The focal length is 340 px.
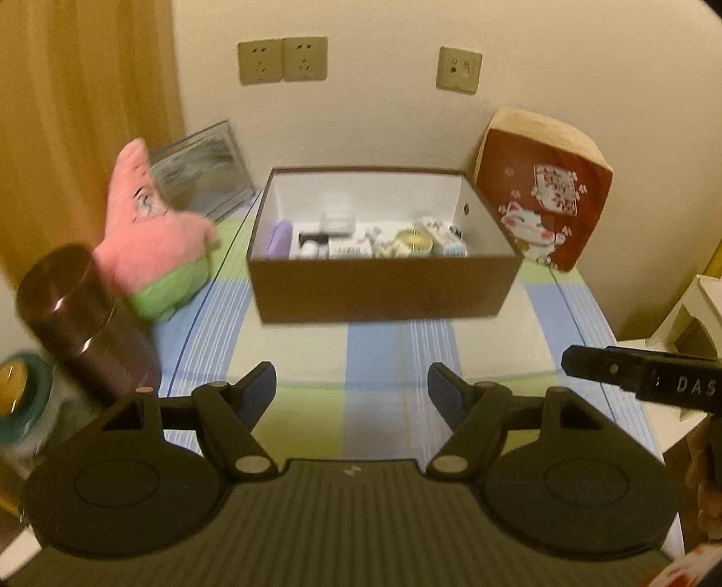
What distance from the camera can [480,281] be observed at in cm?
41.5

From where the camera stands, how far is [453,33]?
48.5 centimetres

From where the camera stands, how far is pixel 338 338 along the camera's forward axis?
0.442 m

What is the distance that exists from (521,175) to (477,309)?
243mm

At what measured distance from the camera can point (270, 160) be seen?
673 millimetres

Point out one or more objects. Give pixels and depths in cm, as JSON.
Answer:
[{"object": "red cat-print cushion", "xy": [546, 199], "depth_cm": 49.1}, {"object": "dark metal tumbler", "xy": [86, 316], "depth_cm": 24.4}, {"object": "pink star plush", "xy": [154, 244], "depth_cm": 37.3}, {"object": "brown cardboard box", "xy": [384, 289], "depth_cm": 41.3}, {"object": "checked tablecloth", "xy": [384, 343], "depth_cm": 43.8}]

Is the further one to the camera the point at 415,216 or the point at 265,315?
the point at 415,216

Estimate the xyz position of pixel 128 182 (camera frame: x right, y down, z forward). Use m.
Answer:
(-0.307, -0.143, 0.371)

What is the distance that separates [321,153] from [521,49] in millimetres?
488

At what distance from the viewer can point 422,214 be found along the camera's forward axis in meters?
0.628

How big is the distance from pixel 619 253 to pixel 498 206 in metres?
0.687

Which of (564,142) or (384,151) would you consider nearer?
(564,142)

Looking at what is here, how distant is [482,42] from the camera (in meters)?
0.491

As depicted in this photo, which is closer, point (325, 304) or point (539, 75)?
point (325, 304)

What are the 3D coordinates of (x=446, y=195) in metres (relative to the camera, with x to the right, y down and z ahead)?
(0.178, -0.171, 0.599)

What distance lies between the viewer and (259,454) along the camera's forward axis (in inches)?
2.52

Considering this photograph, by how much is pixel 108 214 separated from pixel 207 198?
0.776 ft

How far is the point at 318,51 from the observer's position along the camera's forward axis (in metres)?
0.515
